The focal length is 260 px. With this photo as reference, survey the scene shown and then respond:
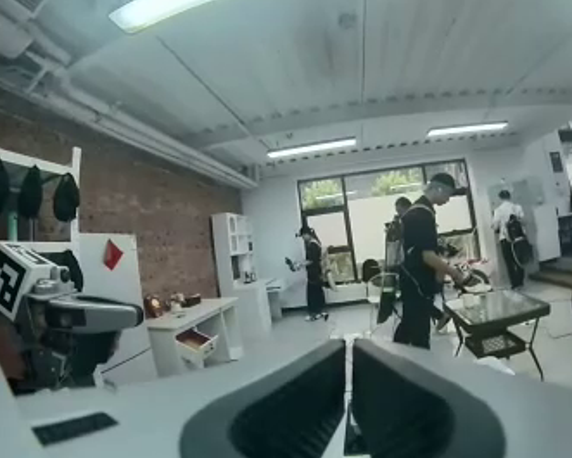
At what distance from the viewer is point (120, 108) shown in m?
2.55

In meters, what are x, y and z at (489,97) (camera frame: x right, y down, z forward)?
(2.450, -1.652, 2.362)

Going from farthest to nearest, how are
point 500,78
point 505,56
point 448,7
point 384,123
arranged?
point 384,123 → point 500,78 → point 505,56 → point 448,7

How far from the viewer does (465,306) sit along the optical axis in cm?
159.6

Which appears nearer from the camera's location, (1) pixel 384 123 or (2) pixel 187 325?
(2) pixel 187 325

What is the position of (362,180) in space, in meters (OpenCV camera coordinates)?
(1.354, -0.880, 4.526)

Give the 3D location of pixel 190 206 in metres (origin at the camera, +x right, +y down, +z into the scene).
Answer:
(-1.319, -0.299, 3.653)

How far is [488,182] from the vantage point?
12.265 ft

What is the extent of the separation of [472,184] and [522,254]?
5.247 ft

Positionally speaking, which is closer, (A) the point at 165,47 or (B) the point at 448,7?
(B) the point at 448,7

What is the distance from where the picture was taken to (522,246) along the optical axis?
2.81m

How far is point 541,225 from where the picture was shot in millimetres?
3140

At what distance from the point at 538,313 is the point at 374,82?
8.395ft

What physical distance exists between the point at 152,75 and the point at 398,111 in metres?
2.59

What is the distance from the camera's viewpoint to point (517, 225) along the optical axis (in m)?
2.87

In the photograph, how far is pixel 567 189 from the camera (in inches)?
118.27

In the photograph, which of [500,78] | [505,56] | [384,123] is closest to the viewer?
[505,56]

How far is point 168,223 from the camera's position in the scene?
318.1 centimetres

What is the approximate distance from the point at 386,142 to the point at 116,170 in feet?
12.88

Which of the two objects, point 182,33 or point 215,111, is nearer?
point 182,33

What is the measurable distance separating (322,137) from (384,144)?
1.25 metres

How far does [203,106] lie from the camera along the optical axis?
9.082ft

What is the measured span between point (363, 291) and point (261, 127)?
10.151 feet
